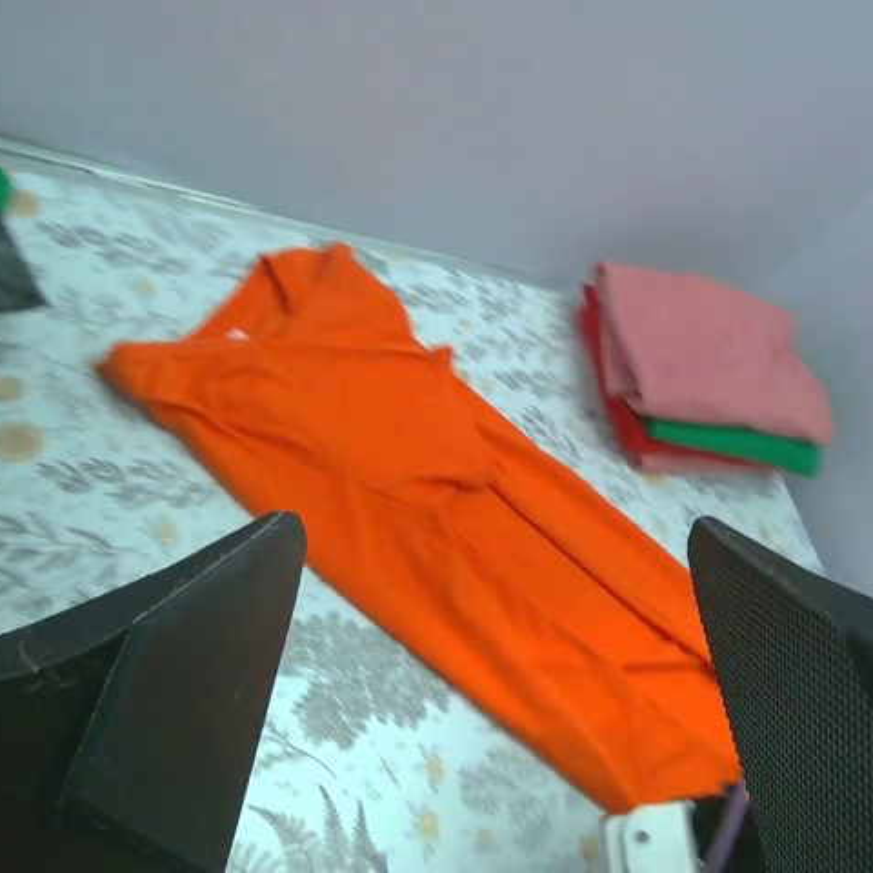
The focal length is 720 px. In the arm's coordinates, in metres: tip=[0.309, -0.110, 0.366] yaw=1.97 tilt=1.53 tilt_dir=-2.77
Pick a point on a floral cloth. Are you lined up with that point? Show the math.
Floral cloth: pixel (71, 499)
Spot straight below the gripper: (147, 797)
Offset right in the picture ≈ -0.092 m
Offset up in the picture ≈ 0.160 m
Picture right, in the arm's axes = (cos(yaw), sin(yaw)) = (cos(1.97), sin(1.97)) = (-0.389, 0.921)
Picture up, in the arm's axes = (-sin(yaw), cos(yaw)) = (-0.921, -0.389)
Move = offset right × picture right + offset up × picture up = -0.092 × (-0.389, 0.921) + 0.160 × (-0.921, -0.389) = (-0.112, -0.147) m
New position = tip + move = (0.309, -0.110) + (-0.112, -0.147) = (0.197, -0.257) m
Distance to move = √((-0.112)² + (-0.147)²) = 0.185 m
Lined up (within 0.02 m)? 0.185 ≥ 0.02, so no
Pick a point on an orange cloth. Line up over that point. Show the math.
Orange cloth: pixel (461, 535)
Spot straight below the gripper: (147, 797)
Offset right in the picture ≈ 0.181 m
Offset up in the picture ≈ 0.216 m
Picture right, in the arm's axes = (cos(yaw), sin(yaw)) = (cos(1.97), sin(1.97)) = (-0.389, 0.921)
Picture up, in the arm's axes = (-sin(yaw), cos(yaw)) = (-0.921, -0.389)
Move = offset right × picture right + offset up × picture up = 0.181 × (-0.389, 0.921) + 0.216 × (-0.921, -0.389) = (-0.269, 0.083) m
New position = tip + move = (0.309, -0.110) + (-0.269, 0.083) = (0.040, -0.027) m
Distance to move = √((-0.269)² + 0.083²) = 0.282 m
Lined up before the move (within 0.02 m)? 0.282 ≥ 0.02, so no
